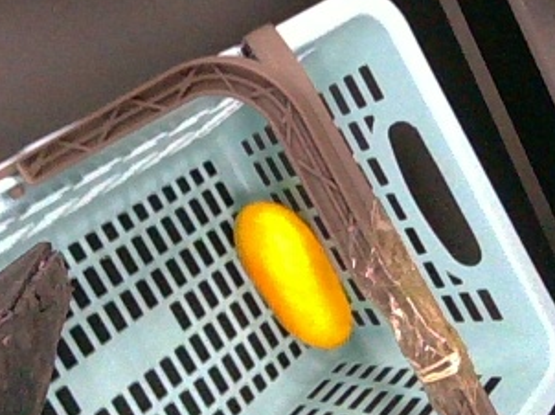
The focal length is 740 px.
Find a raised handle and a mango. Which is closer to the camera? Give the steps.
Raised handle: pixel (340, 191), depth ≈ 24.4 cm
Mango: pixel (294, 274), depth ≈ 53.7 cm
Comparison: 24.4 < 53.7
Answer: raised handle
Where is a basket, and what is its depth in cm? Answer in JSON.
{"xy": [506, 320], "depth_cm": 49.6}
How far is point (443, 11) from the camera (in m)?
0.699
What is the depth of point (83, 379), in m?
0.489
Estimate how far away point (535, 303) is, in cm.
47.9
